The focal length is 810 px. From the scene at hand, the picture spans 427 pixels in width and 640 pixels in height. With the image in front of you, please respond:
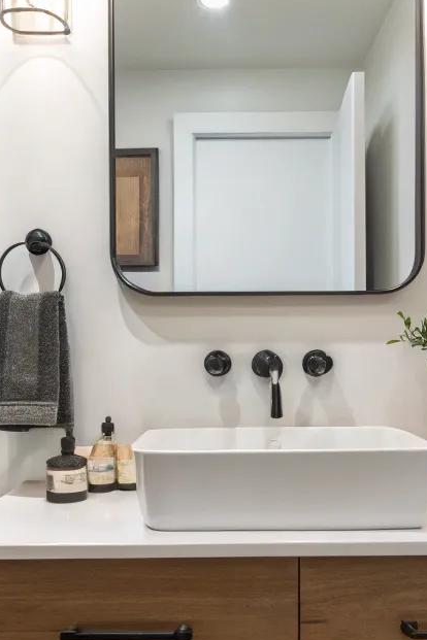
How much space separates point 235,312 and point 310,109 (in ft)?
1.46

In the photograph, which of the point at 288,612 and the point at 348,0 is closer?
the point at 288,612

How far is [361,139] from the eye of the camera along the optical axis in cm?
168

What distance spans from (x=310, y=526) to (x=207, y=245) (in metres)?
0.71

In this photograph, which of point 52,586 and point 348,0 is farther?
point 348,0

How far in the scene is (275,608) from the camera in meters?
1.12

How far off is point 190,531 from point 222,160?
81 cm

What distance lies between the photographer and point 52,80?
1759mm

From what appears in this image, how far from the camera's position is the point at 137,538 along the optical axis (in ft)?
3.74

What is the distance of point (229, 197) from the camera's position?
1.68 meters

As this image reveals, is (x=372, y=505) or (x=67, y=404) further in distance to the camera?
(x=67, y=404)

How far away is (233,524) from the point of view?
117cm

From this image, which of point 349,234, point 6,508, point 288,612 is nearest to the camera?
point 288,612

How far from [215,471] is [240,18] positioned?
1.00 meters

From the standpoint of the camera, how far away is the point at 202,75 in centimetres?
170

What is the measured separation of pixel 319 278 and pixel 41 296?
0.57 metres

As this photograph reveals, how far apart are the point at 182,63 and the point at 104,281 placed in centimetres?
48

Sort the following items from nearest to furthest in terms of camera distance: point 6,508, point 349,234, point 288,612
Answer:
point 288,612, point 6,508, point 349,234

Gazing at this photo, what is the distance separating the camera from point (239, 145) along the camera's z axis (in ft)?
5.51

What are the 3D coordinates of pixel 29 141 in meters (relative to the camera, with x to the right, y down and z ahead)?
(-0.38, -0.37, 1.76)

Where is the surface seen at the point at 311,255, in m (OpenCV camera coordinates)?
(0.21, -0.13, 1.68)

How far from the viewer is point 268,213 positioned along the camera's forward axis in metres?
1.68

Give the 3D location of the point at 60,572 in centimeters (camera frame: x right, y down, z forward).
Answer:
(-22, 36, 113)
